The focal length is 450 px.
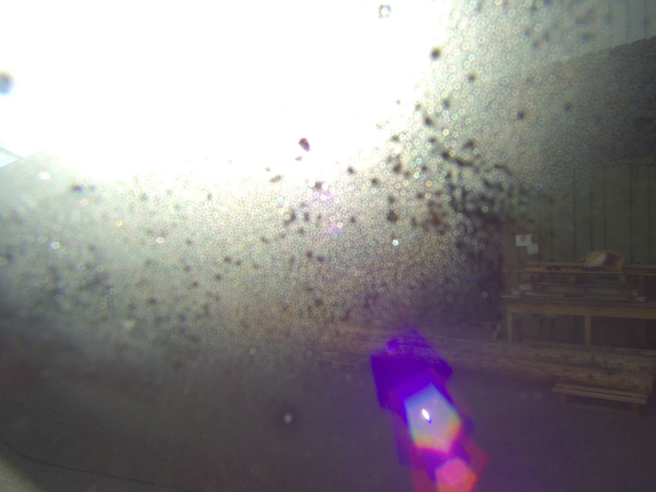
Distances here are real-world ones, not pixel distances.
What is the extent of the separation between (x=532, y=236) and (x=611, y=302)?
2.12m

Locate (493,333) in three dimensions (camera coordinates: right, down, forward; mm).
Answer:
(3329, 1698, 8844)

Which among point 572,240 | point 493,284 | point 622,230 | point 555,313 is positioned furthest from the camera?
point 493,284

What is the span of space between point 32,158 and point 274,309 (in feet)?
43.5

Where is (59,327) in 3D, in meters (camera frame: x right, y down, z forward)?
(-6.26, 1.85, 10.97)

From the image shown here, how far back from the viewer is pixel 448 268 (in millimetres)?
11695

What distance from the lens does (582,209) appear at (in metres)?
7.10

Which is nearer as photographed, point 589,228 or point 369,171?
point 589,228

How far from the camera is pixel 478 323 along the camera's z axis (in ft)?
30.7

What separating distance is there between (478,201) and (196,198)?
576 inches

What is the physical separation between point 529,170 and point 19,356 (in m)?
9.27

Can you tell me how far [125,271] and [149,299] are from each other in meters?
1.24

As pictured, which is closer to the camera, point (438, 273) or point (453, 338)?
point (453, 338)

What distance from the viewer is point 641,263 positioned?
6.59m

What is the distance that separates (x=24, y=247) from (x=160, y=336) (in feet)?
42.7

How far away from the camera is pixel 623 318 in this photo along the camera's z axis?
558cm

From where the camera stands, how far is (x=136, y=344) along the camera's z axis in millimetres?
8493

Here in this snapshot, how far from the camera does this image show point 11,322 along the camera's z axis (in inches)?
486

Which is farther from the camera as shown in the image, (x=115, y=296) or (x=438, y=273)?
(x=115, y=296)

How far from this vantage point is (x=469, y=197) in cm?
2012

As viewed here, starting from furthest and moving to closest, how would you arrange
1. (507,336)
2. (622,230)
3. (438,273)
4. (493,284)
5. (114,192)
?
(114,192), (438,273), (493,284), (507,336), (622,230)

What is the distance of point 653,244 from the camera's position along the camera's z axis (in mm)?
6487

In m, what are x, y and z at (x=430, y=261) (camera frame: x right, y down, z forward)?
(2.55, 0.37, 11.05)
